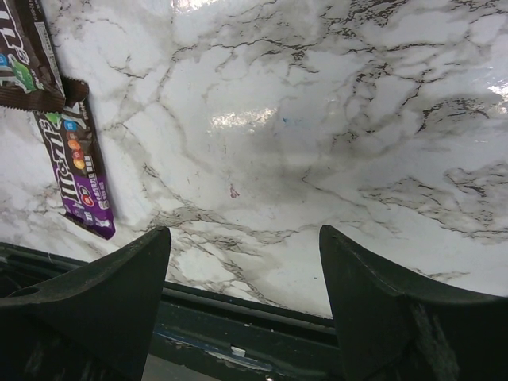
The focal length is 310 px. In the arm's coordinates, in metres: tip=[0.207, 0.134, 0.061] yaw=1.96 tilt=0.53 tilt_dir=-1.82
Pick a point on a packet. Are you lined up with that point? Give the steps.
Packet: pixel (69, 134)
Going straight down, the gripper lands at: (280, 184)
Gap right in the image ≈ -0.157 m
Gap up in the image ≈ 0.013 m
Image right, in the arm's axes = (cos(yaw), sin(yaw)) = (cos(1.96), sin(1.96)) = (-0.379, 0.925)
Image up, in the arm's axes = (-sin(yaw), cos(yaw)) = (-0.925, -0.379)
Move = gap right × image right + gap up × image up = -0.157 × (-0.379, 0.925) + 0.013 × (-0.925, -0.379) = (0.047, -0.150) m
New position = tip + move = (0.207, 0.134) + (0.047, -0.150) = (0.254, -0.016) m
Distance to move = √(0.047² + (-0.150)²) = 0.157 m
Lined up (within 0.02 m)? 0.157 ≥ 0.02, so no
